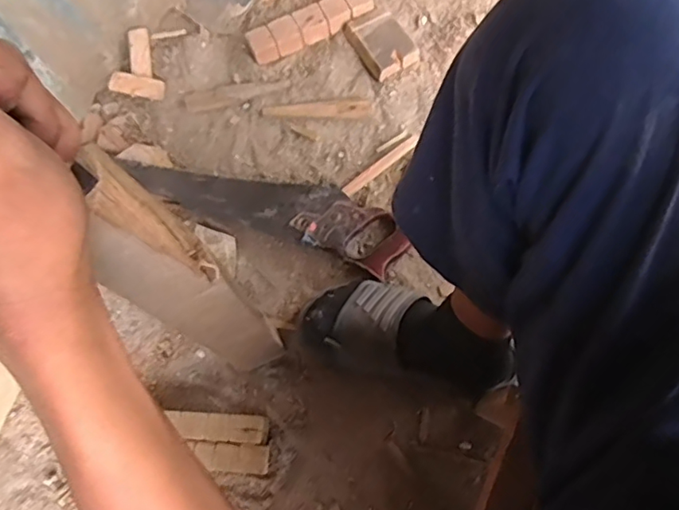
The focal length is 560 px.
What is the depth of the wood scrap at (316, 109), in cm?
78.8
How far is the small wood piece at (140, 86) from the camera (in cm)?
76.7
